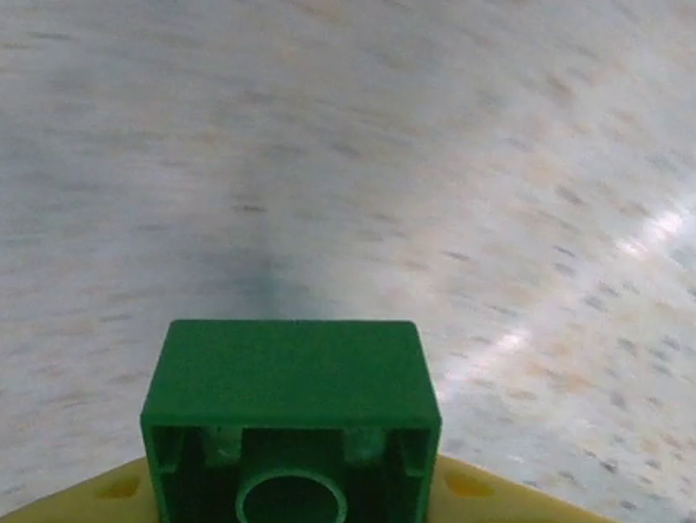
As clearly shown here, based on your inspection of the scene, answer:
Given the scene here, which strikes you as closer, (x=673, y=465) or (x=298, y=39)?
(x=298, y=39)

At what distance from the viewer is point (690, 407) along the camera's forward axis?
14.7cm

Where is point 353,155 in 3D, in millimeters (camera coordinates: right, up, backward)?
(1, 21, -130)

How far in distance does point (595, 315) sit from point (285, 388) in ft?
0.300

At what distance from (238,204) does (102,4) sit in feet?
0.154

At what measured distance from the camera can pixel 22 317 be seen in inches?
5.61

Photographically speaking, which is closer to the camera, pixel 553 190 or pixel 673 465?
pixel 553 190

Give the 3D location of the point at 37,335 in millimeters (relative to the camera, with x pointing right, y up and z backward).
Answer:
(-71, -17, -144)

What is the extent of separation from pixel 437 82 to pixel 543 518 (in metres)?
0.081

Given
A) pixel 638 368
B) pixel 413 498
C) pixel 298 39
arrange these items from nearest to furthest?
pixel 413 498
pixel 298 39
pixel 638 368

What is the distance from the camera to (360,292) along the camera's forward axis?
0.139 meters

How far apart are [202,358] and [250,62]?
0.232 feet

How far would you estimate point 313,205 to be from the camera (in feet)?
0.437

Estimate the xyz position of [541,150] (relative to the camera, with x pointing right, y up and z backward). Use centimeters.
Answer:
(3.7, 2.1, -12.9)

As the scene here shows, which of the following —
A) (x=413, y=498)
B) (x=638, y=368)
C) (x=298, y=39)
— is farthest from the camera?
(x=638, y=368)

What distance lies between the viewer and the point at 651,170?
130 millimetres

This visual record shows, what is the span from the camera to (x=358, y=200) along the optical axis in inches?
5.23

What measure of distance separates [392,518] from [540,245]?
0.076 metres

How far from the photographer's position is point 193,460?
7.4cm

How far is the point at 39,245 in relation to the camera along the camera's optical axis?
13.7 cm

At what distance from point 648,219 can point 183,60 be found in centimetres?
9.6

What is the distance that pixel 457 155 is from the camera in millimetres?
130

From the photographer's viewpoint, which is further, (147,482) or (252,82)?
(252,82)
